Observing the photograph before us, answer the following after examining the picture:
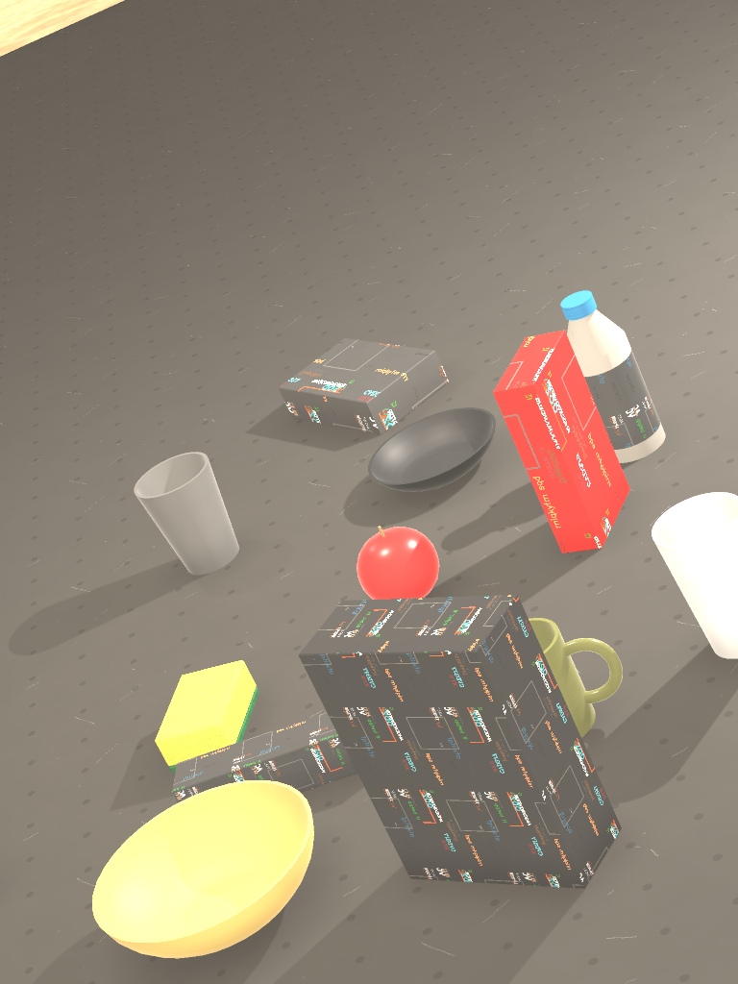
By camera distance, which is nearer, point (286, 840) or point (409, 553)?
point (286, 840)

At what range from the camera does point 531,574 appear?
206.4 centimetres

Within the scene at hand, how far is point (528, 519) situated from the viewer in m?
2.152

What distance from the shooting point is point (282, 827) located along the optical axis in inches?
72.31

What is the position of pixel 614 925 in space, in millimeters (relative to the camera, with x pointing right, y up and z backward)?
(168, -296, -1610)

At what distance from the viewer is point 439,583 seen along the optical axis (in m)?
2.115

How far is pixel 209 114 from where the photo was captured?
368.8cm

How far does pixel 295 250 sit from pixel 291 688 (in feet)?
3.477

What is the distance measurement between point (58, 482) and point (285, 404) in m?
0.282

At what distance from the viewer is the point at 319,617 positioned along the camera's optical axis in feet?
7.057

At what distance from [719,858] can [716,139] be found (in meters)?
1.319

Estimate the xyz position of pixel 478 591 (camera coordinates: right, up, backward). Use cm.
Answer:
(9.6, -8.7, -207.6)

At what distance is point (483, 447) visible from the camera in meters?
2.247

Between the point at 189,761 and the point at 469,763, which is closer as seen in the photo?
the point at 469,763

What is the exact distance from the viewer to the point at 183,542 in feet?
7.542

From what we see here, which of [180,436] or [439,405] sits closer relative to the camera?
[439,405]

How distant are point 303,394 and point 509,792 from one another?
0.940m
